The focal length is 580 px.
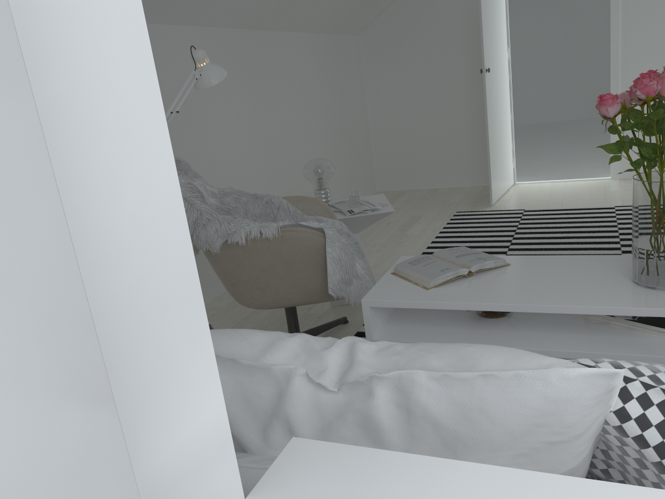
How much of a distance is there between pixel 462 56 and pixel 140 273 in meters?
5.75

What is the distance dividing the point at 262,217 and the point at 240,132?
4.25ft

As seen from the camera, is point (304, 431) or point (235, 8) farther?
point (235, 8)

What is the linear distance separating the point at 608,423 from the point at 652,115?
3.76ft

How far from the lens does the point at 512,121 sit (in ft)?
18.2

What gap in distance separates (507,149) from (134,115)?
5.48m

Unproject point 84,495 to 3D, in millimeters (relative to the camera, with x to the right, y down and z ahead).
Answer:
(-80, 80, 186)

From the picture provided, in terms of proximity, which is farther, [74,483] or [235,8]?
[235,8]

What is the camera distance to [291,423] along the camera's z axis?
27.3 inches

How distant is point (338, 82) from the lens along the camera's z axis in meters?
5.41

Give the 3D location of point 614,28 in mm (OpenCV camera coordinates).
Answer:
(2444, -1910, 4989)

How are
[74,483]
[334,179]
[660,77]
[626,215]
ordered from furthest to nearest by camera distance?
[334,179] > [626,215] > [660,77] > [74,483]

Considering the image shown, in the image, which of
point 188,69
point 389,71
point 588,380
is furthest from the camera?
point 389,71

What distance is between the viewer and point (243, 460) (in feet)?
2.26

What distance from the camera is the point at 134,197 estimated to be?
0.30 metres

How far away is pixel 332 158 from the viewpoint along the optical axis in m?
5.27

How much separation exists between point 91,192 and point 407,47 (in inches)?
231

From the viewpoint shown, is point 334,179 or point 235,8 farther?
point 334,179

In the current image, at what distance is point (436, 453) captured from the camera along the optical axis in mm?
623

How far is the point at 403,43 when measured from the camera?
18.8 feet

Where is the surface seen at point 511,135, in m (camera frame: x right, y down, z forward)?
(1.73, -1.10, 5.55)

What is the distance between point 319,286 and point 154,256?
81.1 inches

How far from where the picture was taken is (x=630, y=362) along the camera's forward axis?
2.02 feet
